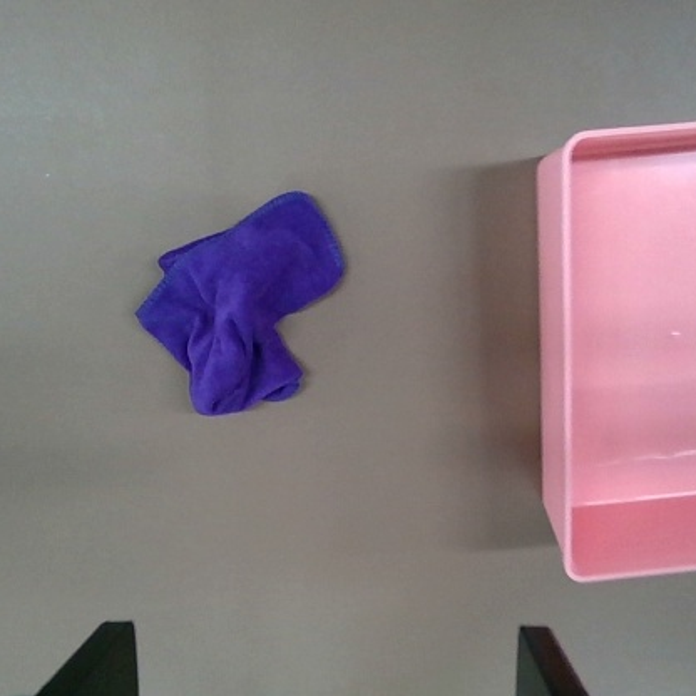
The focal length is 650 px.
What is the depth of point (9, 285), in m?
0.51
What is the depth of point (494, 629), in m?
0.62
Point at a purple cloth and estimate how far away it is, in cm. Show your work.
Pixel: (241, 301)
Endpoints: (172, 354), (345, 266)
Size in pixels = √((345 - 172)² + (354 - 266)²) = 194 px
Physical size ≈ 15.5 cm
Distance from the camera = focal length · physical size / size in pixels = 650 · 15.5 / 194 = 51.9 cm
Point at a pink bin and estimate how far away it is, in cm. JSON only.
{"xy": [557, 385], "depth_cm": 47.3}
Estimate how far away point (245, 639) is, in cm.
62.1
